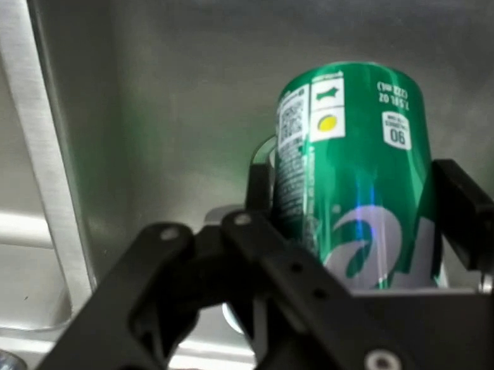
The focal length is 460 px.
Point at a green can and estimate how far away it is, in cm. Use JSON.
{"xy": [354, 201], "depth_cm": 13.5}
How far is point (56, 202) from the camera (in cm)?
32.8
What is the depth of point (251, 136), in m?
0.444
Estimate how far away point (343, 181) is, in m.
0.138
